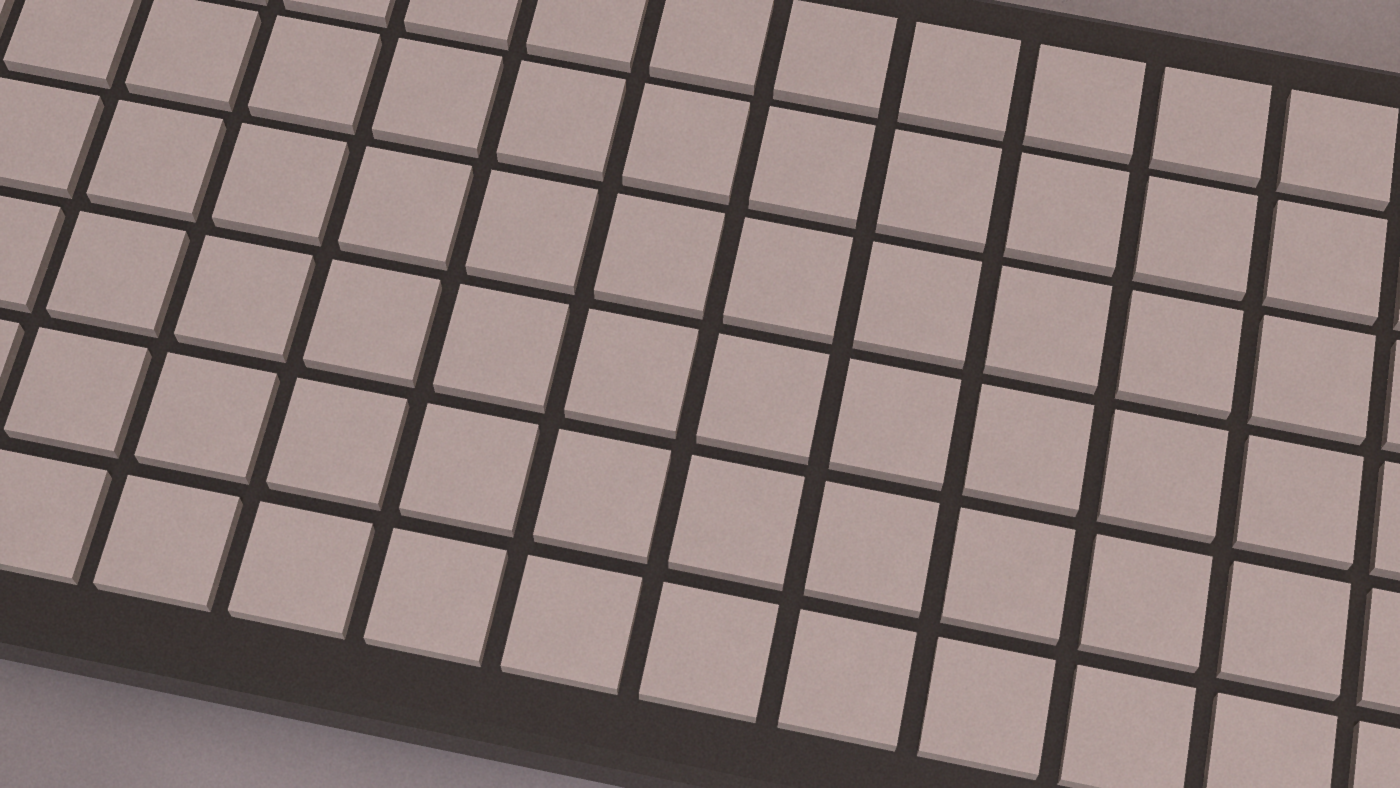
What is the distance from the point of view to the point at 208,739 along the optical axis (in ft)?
1.054

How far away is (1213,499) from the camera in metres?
0.318

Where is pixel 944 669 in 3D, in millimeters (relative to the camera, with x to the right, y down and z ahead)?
(33, 37, 309)

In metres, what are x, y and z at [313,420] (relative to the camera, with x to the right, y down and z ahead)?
(-0.054, 0.004, 0.322)

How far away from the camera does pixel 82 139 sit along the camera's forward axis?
339 mm

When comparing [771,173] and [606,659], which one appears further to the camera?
[771,173]

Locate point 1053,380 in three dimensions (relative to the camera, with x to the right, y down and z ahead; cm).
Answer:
(5.0, -0.2, 32.6)

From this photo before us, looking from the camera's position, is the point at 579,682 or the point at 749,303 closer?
the point at 579,682

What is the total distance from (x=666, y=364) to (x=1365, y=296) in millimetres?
101

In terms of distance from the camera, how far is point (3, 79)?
34.3cm

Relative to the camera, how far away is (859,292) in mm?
334

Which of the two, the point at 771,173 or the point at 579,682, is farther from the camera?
the point at 771,173

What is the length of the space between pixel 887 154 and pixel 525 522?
0.257 ft

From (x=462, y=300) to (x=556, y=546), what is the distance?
0.128ft

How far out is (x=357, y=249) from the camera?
13.15 inches

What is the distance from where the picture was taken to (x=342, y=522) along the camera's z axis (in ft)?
1.037

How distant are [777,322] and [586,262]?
0.030 m

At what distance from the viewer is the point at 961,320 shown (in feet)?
1.078

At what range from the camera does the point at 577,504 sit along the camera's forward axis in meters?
0.317

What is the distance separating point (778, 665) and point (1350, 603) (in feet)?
0.260

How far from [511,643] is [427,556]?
1.7 cm
